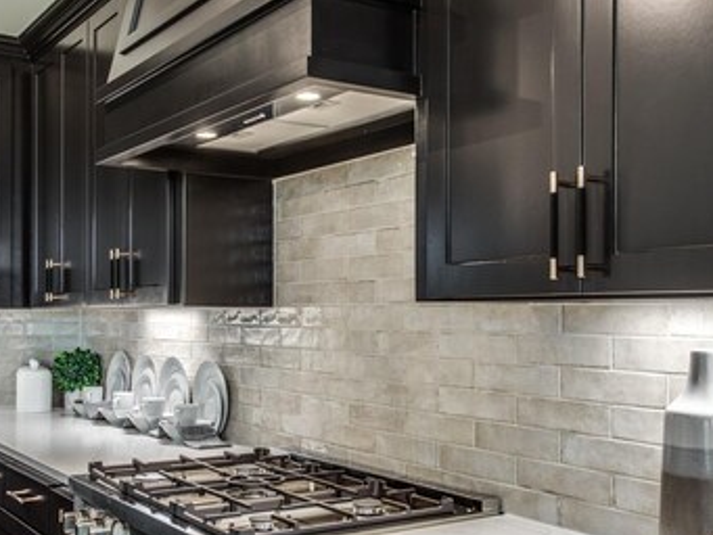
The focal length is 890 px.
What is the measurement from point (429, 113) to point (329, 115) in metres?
0.44

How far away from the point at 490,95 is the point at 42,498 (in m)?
1.76

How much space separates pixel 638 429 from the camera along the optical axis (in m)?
1.65

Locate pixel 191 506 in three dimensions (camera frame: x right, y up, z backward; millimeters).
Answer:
(-339, -492, -1795)

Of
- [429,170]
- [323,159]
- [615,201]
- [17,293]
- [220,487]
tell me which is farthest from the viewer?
[17,293]

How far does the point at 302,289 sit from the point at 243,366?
41 centimetres

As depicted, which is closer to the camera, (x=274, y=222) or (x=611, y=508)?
(x=611, y=508)

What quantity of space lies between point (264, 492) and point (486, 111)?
1.00 m

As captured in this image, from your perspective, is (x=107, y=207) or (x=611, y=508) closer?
(x=611, y=508)

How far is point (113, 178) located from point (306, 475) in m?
1.35

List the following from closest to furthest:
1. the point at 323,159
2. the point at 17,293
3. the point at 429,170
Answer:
the point at 429,170, the point at 323,159, the point at 17,293

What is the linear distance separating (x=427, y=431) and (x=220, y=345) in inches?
41.8

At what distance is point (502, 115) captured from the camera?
1.51 metres

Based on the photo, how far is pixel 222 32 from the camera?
6.19 ft

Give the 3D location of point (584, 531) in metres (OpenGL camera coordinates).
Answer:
(0.45, -0.52, -1.74)

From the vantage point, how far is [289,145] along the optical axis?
2484 mm

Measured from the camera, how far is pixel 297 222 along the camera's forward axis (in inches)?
104

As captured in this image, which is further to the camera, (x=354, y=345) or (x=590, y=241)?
(x=354, y=345)

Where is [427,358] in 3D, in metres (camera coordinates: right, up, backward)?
(0.17, -0.22, -2.15)

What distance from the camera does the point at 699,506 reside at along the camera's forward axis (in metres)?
1.35

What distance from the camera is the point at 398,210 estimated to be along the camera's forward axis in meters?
2.24

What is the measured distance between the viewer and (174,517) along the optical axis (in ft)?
5.77

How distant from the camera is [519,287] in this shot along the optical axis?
1458 millimetres
